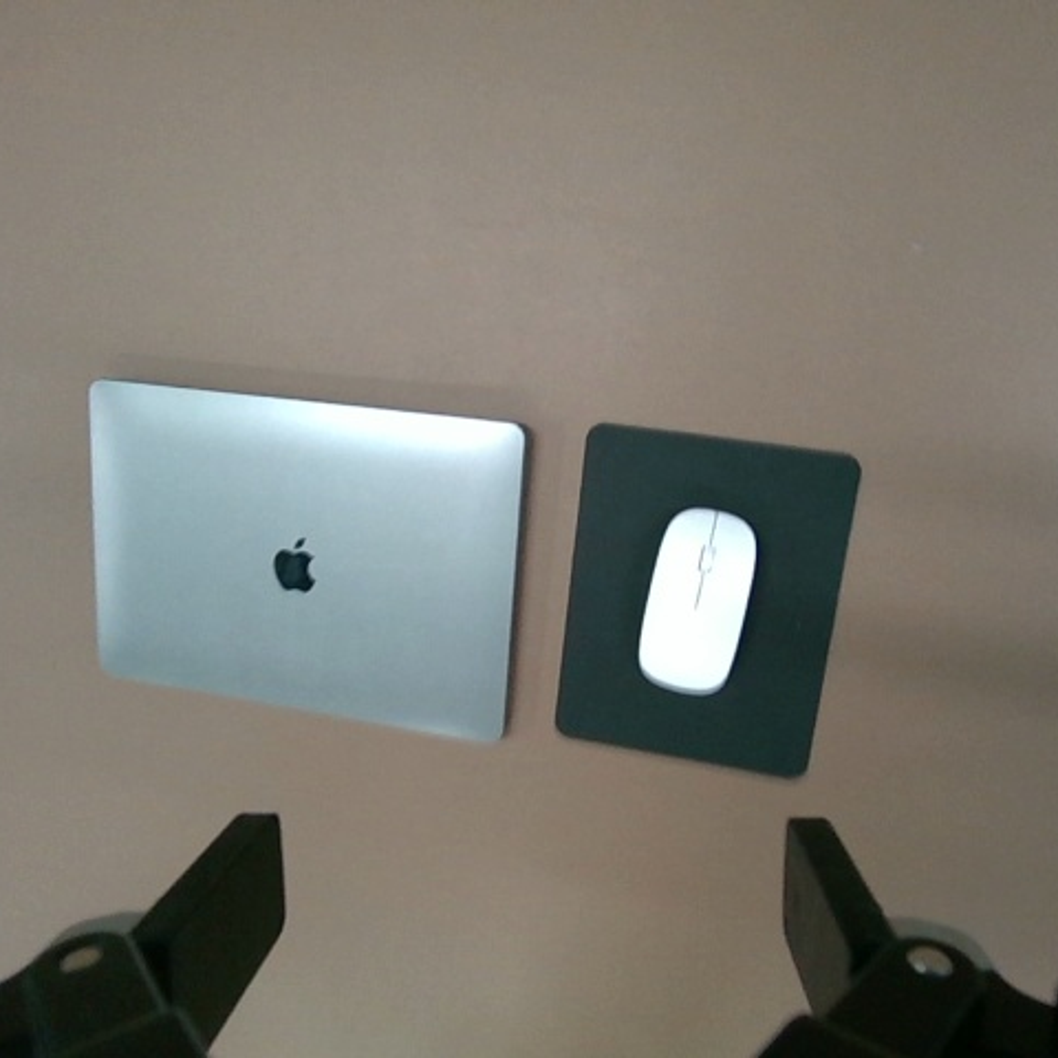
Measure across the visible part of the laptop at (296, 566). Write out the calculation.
Physical size ≈ 21.1 cm
Opposite edges: (282, 703), (314, 403)
Apparent size = √((314 − 282)² + (703 − 403)²) = 302 px
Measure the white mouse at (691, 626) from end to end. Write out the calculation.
Physical size ≈ 11.2 cm
Opposite edges: (678, 690), (716, 513)
Apparent size = √((716 − 678)² + (690 − 513)²) = 181 px
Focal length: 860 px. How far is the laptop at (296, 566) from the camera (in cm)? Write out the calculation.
Depth = focal length × physical size / apparent size = 860 × 21.1 / 302 = 60.1 cm
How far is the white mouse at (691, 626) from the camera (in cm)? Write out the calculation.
Depth = focal length × physical size / apparent size = 860 × 11.2 / 181 = 53.2 cm
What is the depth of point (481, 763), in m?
0.58
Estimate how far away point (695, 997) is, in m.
0.59
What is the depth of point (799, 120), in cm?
46.8
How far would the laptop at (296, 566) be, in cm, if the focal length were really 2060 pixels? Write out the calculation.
Depth = focal length × physical size / apparent size = 2060 × 21.1 / 302 = 143.9 cm
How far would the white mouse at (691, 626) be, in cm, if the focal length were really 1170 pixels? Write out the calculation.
Depth = focal length × physical size / apparent size = 1170 × 11.2 / 181 = 72.4 cm
